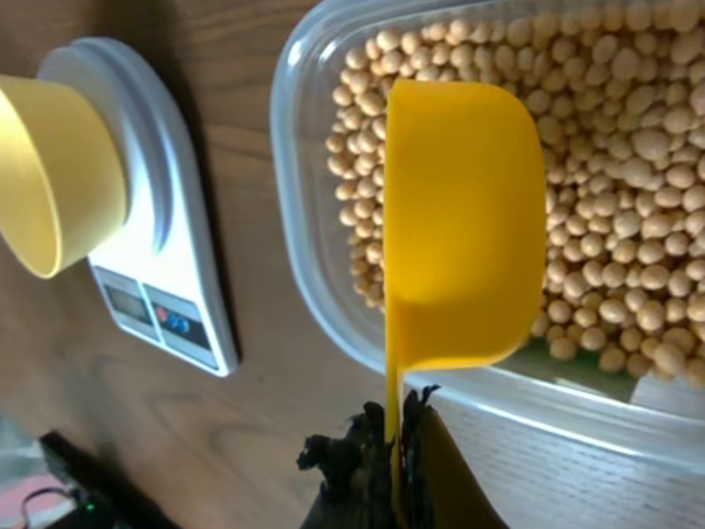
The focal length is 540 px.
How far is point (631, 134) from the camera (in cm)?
13.8
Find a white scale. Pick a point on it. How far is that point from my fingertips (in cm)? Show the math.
Where the fingertips would meet: at (379, 457), depth ≈ 9.5 cm
White scale: at (152, 264), depth ≈ 35.8 cm
Ahead = object depth − fingertip depth = 35.8 − 9.5 = 26.3 cm
Right of the fingertips ≈ -15.3 cm
Down from the fingertips ≈ -3.2 cm
Total distance = √(ahead² + right² + down²) = √(26.3² + (-15.3)² + (-3.2)²) = 30.6 cm
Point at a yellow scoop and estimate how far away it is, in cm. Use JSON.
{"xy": [463, 224], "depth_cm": 10.1}
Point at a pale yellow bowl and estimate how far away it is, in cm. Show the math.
Pixel: (43, 155)
Edges: (1, 76), (89, 252)
Apparent size = √((89 − 1)² + (252 − 76)²) = 197 px
True size ≈ 9.9 cm
Depth = focal length × true size ÷ apparent size = 540 × 9.9 ÷ 197 = 27.1 cm
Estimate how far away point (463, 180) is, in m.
0.10
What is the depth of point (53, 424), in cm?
74.1
